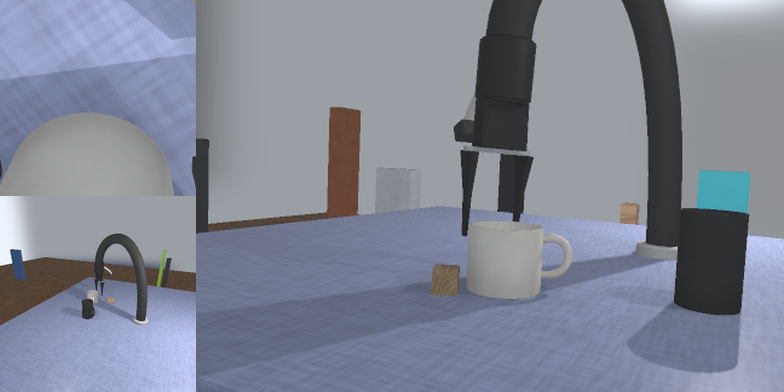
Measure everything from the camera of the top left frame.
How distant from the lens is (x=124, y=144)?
0.186 metres

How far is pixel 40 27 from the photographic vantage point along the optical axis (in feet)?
0.618

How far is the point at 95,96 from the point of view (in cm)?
20.2

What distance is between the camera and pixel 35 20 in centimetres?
18.7

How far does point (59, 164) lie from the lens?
16.8cm

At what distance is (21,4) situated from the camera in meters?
0.184

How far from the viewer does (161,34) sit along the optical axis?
0.607 feet
